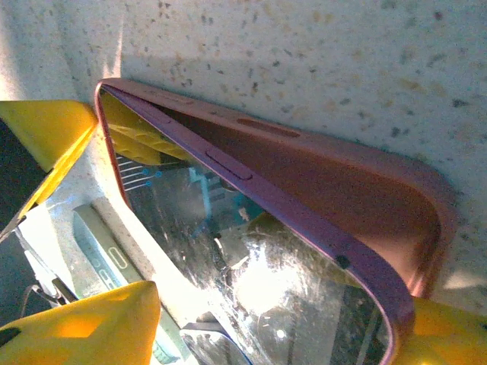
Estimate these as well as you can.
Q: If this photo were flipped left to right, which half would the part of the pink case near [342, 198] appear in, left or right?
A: left
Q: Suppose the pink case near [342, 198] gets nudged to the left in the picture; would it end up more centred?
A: yes
